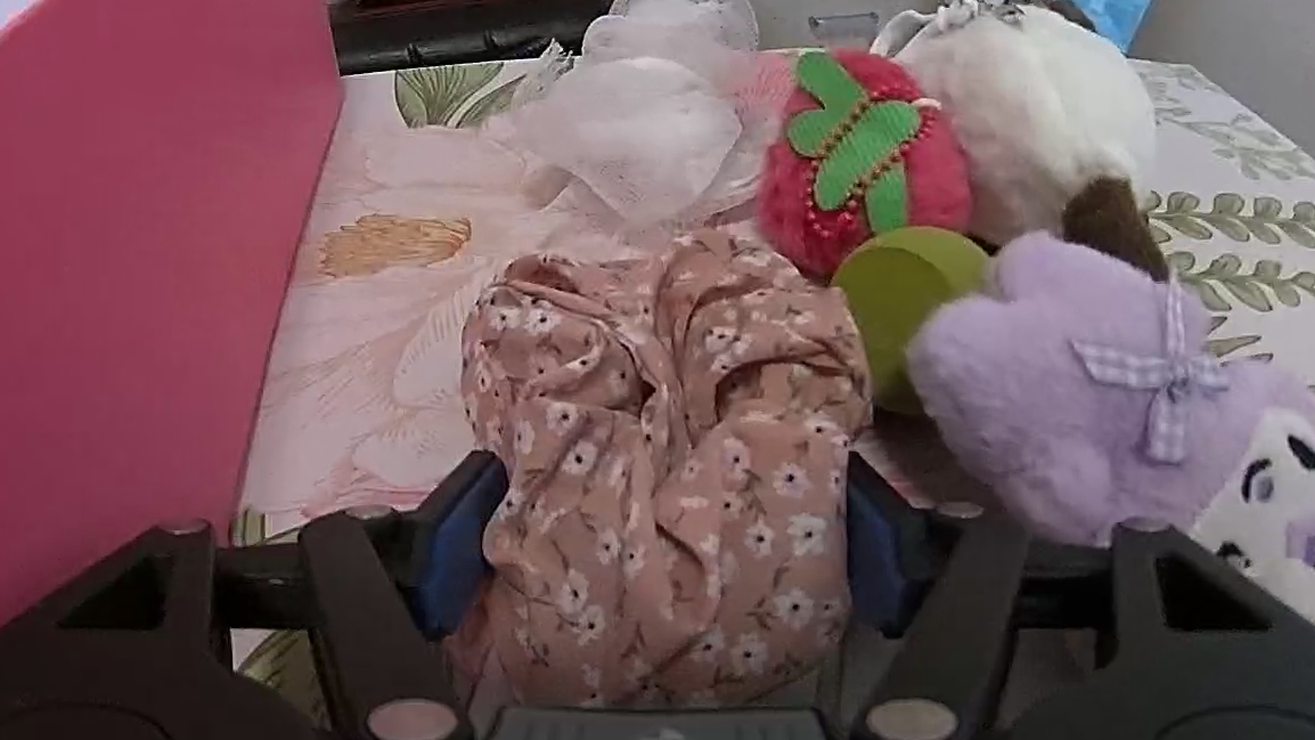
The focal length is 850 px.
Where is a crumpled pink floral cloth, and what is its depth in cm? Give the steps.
Position in the image: (659, 441)
Edge pixels: (502, 461), (846, 475)
Size in the image = sqrt((846 - 502)**2 + (475 - 461)**2) = 344 px
Actual size ~ 5.4 cm
Depth = focal length * actual size / size in the image = 850 * 5.4 / 344 = 13.3 cm
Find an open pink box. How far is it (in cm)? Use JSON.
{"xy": [55, 259], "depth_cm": 9.7}
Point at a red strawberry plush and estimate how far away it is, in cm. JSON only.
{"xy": [864, 168], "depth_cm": 19.8}
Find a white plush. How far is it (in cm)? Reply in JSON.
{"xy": [1058, 111], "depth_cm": 19.1}
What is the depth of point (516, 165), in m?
0.273
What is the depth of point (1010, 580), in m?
0.084
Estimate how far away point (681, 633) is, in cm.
10.8
